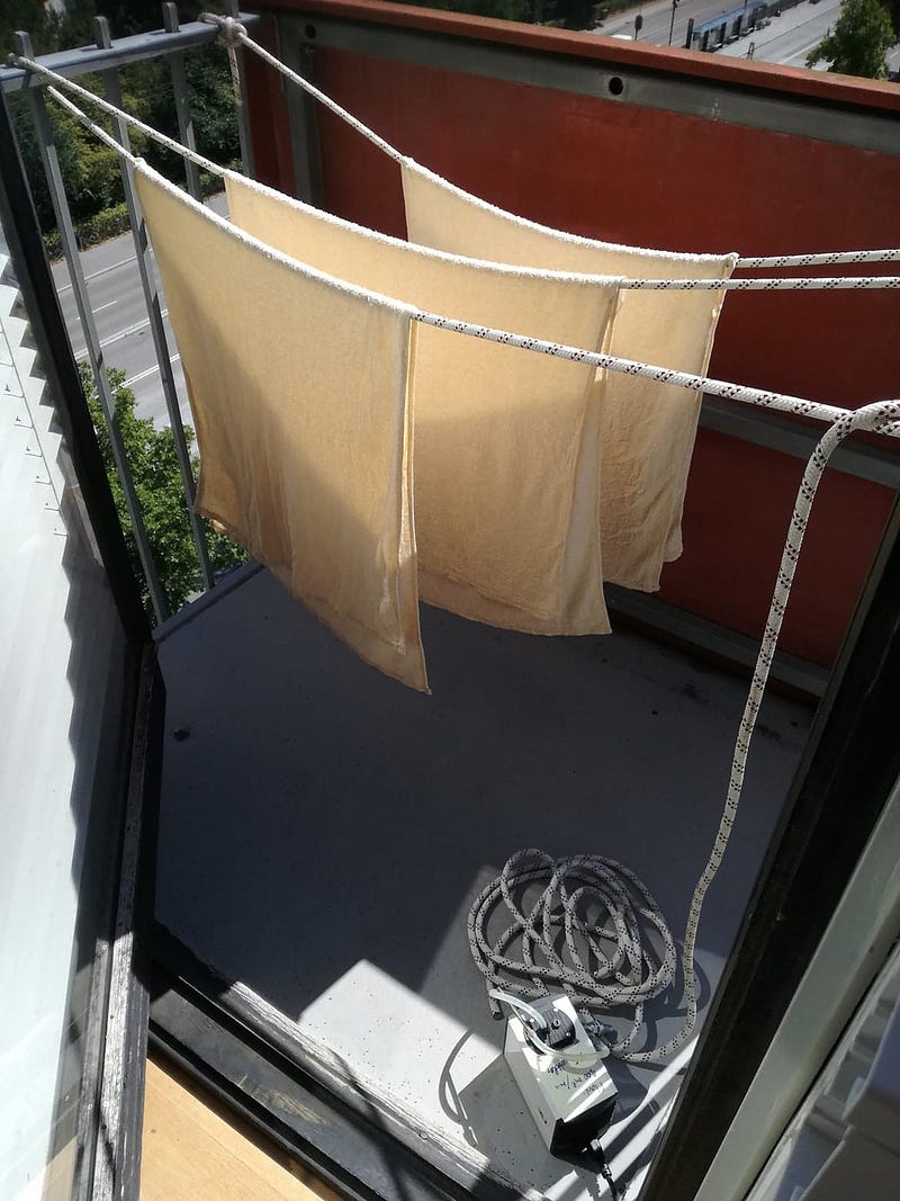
object length the folded towel over rope seen at <300, 422>:
0.82 m
